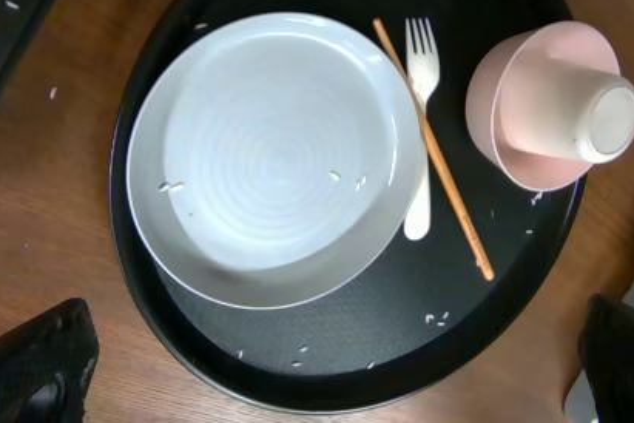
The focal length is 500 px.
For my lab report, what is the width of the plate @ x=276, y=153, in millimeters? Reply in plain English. The plate @ x=276, y=153 is approximately 186mm in width.
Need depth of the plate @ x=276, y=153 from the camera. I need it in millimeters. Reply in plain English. The plate @ x=276, y=153 sits 324mm from the camera.
